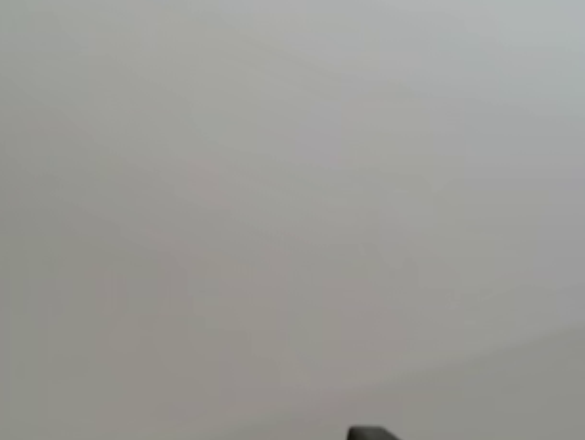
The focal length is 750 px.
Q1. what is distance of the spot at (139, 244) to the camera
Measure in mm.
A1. 341 mm

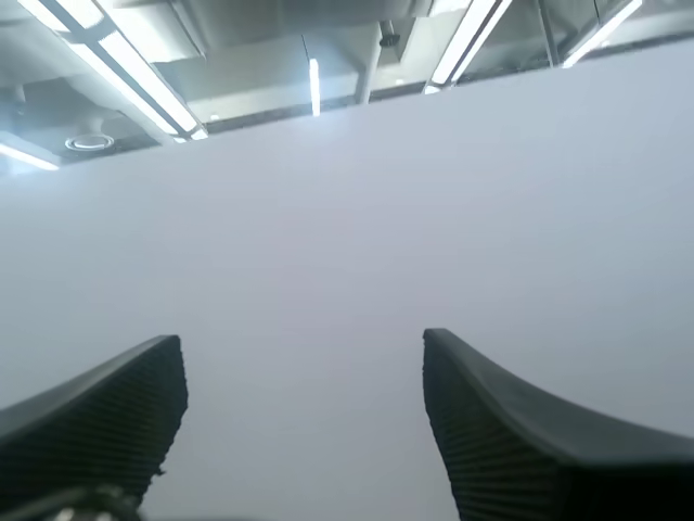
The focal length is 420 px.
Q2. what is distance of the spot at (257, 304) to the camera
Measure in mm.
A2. 469 mm

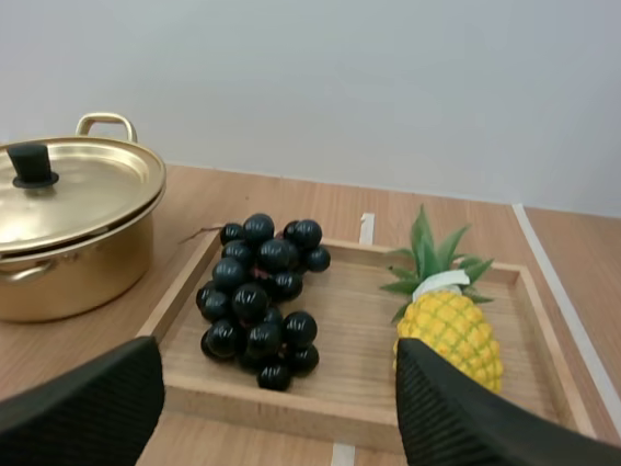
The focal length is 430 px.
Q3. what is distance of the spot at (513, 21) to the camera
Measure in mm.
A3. 377 mm

